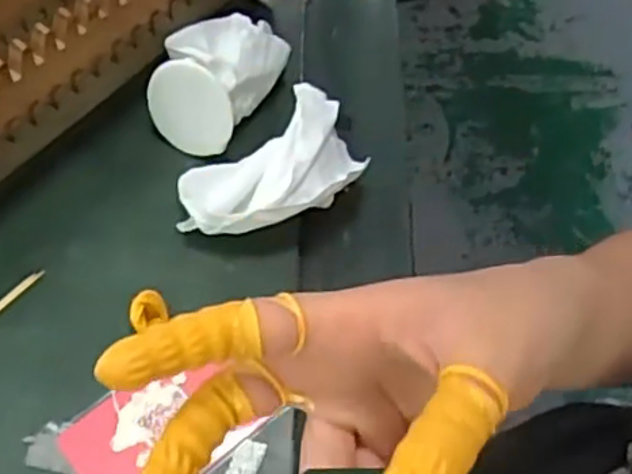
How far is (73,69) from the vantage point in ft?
1.30

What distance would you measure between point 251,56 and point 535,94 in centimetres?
120.8

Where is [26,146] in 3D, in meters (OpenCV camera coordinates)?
(-0.147, -0.046, 0.396)

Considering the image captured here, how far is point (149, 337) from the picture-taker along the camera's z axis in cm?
23.5

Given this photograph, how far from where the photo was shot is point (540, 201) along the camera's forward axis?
1375 millimetres

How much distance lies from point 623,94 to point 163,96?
4.429ft

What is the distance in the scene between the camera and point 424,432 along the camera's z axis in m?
0.22

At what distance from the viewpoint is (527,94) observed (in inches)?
60.38

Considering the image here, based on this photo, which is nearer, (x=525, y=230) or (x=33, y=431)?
(x=33, y=431)

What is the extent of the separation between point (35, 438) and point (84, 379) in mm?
33

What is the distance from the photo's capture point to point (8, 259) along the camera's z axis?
0.39m

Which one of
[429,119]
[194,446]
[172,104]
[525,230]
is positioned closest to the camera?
[194,446]

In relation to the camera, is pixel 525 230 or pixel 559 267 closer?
pixel 559 267

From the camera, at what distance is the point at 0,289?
38.3 centimetres

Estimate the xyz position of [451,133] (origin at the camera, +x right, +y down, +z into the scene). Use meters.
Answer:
(0.244, -0.187, 1.447)

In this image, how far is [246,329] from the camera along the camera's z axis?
24.5cm

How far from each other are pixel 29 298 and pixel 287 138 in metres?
0.15

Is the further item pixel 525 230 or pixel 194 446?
pixel 525 230

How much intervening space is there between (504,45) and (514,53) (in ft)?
0.09

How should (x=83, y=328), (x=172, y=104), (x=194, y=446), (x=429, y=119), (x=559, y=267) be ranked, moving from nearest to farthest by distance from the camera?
(x=194, y=446), (x=559, y=267), (x=83, y=328), (x=172, y=104), (x=429, y=119)

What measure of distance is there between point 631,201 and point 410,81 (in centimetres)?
46.3

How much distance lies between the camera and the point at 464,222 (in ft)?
4.36

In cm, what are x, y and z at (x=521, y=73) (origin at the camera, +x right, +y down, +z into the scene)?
(40.0, -31.8, 156.9)
